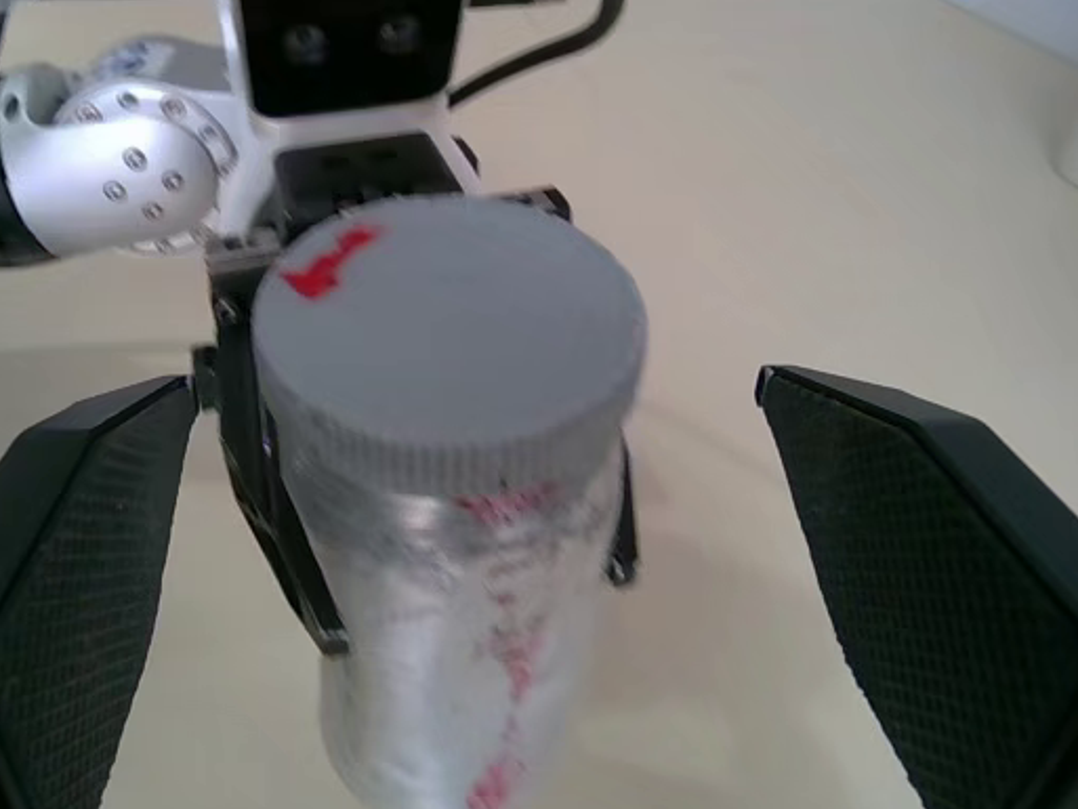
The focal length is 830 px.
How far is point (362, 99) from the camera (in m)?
0.175
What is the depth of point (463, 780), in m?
0.134
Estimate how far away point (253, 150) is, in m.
0.211
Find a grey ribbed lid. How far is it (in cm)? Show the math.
Pixel: (452, 341)
Opposite edges: (255, 346), (644, 346)
Apparent span = 644 - 255 = 389 px
Physical span ≈ 4.6 cm
Depth = focal length × physical span / apparent span = 830 × 4.6 / 389 = 9.8 cm
